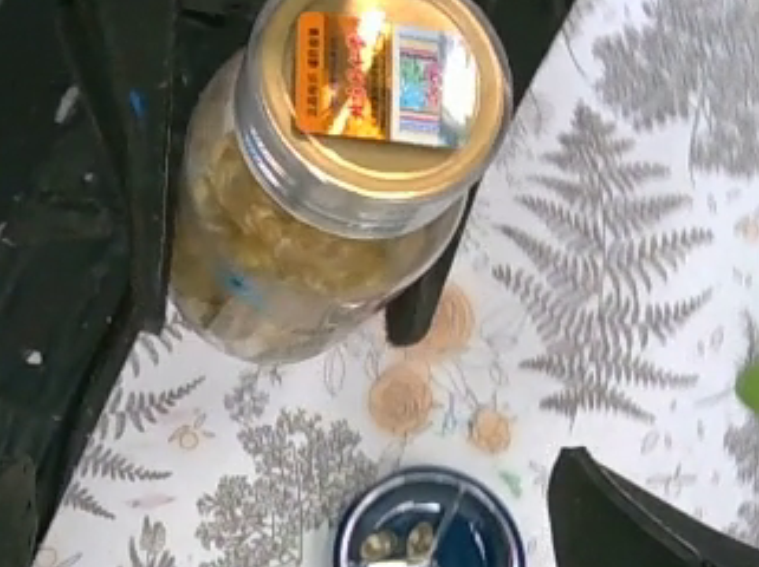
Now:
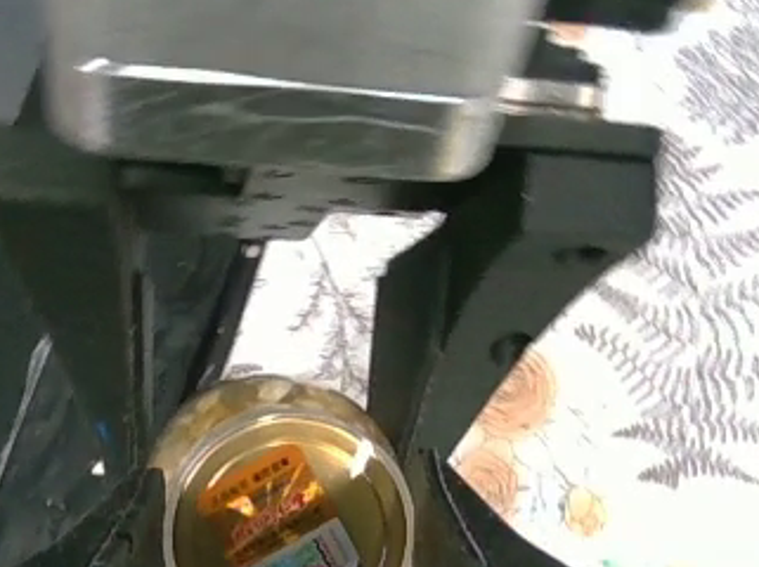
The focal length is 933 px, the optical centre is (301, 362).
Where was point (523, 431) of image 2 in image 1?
[440, 355]
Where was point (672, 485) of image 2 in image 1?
[570, 413]
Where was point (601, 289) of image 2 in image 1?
[520, 237]
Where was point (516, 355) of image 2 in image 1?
moved
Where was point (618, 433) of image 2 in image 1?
[525, 364]
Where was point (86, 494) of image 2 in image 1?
[19, 383]
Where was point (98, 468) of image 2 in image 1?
[34, 357]
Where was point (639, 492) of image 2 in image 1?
[541, 417]
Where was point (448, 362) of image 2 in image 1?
moved
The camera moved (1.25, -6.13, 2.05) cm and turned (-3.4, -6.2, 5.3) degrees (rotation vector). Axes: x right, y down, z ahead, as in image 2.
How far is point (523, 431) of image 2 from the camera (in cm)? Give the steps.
In image 1: (440, 355)
Lens distortion: small
With the camera's turn undone = (440, 355) rotated by (3.4, 6.2, -5.3) degrees = (542, 281)
Parallax in y = 281 − 431 = -150 px
Pixels from centre = 281 − 362 = -81 px
Depth = (focal length × move down − pixels from centre × move ahead) / parallax = (933 × (-6.13) − (-81) × 2.05) / (-150) = (-5719.29 − (-166.05)) / (-150) = -5553.24 / (-150) = 37.0 cm
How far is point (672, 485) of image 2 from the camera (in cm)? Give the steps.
In image 1: (570, 413)
Lens distortion: small
With the camera's turn undone = (570, 413) rotated by (3.4, 6.2, -5.3) degrees = (684, 328)
Parallax in y = 328 − 485 = -157 px
Pixels from centre = 328 − 362 = -34 px
Depth = (focal length × move down − pixels from centre × move ahead) / parallax = (933 × (-6.13) − (-34) × 2.05) / (-157) = (-5719.29 − (-69.7)) / (-157) = -5649.59 / (-157) = 36.0 cm
